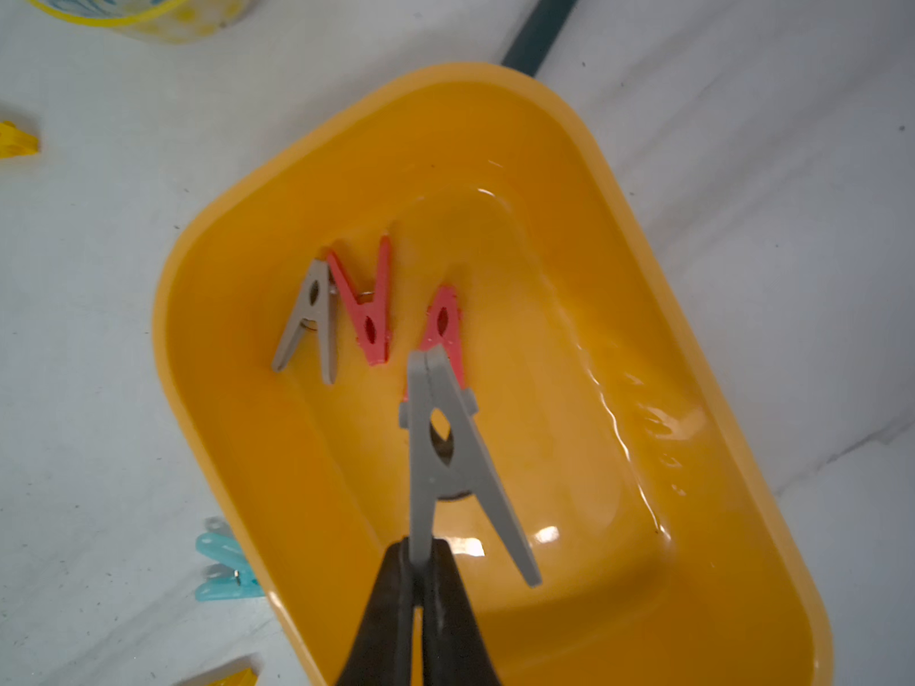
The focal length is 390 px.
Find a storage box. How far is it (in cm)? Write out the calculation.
Location: (596, 332)
Edges: (234, 564), (696, 343)
Size in the image = sqrt((696 - 234)^2 + (564 - 343)^2) = 512 px
Real size ≈ 23.4 cm
Distance from the camera = focal length * real size / size in the image = 390 * 23.4 / 512 = 17.8 cm
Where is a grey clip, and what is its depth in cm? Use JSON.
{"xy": [315, 315], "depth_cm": 19.1}
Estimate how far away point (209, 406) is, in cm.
15.3
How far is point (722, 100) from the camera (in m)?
0.174
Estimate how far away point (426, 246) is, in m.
0.190
